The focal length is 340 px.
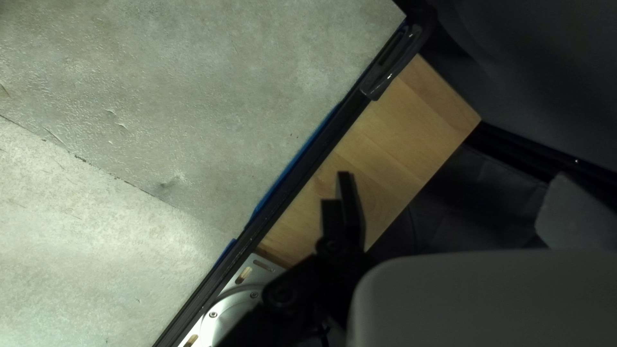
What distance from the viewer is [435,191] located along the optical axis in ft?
4.579

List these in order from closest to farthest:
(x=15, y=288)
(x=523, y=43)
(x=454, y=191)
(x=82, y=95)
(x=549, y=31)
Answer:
(x=549, y=31)
(x=523, y=43)
(x=82, y=95)
(x=15, y=288)
(x=454, y=191)

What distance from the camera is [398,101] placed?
1.251ft

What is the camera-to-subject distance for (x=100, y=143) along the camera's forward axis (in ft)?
1.090

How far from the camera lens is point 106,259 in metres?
0.378

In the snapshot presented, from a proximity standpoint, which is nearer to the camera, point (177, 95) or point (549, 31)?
point (549, 31)

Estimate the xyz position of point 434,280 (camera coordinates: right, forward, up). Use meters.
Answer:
(0.028, 0.075, -0.024)

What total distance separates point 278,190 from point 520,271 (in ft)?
1.021

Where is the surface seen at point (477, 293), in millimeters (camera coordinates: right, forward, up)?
(35, 71, -25)

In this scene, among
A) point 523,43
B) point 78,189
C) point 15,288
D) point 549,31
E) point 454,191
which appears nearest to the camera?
point 549,31

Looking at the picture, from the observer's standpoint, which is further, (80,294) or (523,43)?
(80,294)

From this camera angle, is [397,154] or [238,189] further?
[397,154]

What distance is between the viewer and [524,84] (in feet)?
1.017

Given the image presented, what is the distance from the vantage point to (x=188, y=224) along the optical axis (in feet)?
1.254

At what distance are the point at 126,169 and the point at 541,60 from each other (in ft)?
1.274

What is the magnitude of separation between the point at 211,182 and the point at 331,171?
5.28 inches

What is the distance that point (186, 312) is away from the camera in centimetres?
41.1

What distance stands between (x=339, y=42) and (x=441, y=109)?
0.145 meters

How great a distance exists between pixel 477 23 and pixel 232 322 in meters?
0.393

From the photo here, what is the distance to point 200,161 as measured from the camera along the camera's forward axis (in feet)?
1.177

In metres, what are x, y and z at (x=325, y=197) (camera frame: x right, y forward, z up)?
(0.020, 0.408, -0.029)

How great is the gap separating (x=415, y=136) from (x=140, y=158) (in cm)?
30.2

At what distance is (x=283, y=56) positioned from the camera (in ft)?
1.104
